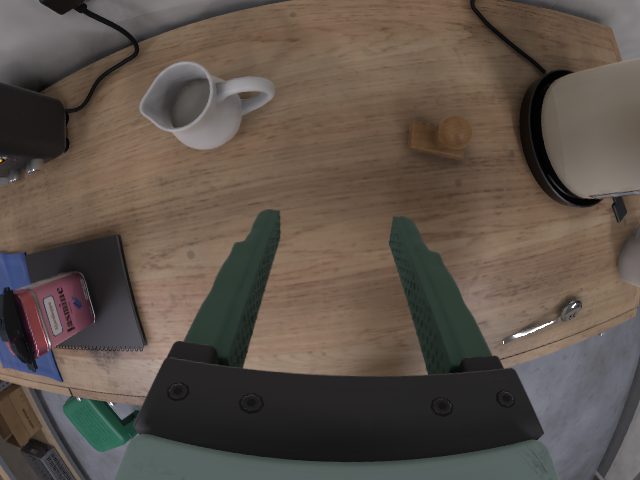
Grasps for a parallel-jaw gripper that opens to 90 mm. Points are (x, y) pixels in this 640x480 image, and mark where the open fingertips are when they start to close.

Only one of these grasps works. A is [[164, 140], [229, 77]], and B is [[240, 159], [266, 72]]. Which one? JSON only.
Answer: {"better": "A", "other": "off_balance"}

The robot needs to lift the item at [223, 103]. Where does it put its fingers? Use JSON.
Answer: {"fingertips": [[166, 140], [226, 74]]}

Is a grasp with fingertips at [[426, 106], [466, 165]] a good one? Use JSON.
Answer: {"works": true}

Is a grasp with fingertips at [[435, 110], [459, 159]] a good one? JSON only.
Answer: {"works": true}

